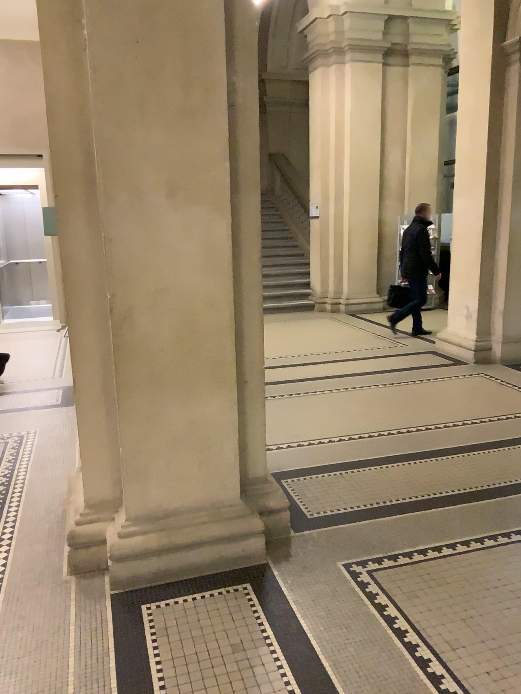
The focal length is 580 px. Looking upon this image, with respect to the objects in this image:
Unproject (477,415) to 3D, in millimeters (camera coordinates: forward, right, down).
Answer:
(4594, 1737, 601)

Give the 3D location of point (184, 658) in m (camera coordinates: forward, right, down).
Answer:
(2.12, -0.27, 1.17)

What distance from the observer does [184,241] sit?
245 cm

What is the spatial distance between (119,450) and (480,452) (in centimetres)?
251

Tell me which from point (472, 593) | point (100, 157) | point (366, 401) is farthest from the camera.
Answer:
point (366, 401)

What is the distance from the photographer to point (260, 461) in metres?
2.92

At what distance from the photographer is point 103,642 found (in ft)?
7.29

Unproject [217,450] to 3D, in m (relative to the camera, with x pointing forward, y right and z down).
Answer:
(2.68, -0.20, 0.52)

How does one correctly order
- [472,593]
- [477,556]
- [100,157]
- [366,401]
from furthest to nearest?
[366,401], [477,556], [472,593], [100,157]

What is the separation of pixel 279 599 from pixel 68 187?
1.95 m

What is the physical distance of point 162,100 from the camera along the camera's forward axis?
90.7 inches

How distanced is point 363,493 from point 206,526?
1.11m

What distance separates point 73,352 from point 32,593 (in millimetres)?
1066

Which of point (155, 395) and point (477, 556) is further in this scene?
point (477, 556)

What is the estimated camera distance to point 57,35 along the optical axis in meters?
2.27

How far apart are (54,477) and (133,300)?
5.67 feet

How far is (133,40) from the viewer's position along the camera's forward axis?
223cm

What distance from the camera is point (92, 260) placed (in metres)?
2.40

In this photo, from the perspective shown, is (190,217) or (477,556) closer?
(190,217)

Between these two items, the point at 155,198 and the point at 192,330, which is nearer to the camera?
the point at 155,198

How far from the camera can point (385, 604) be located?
2.39m

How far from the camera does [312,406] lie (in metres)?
4.88

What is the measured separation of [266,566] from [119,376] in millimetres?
1113
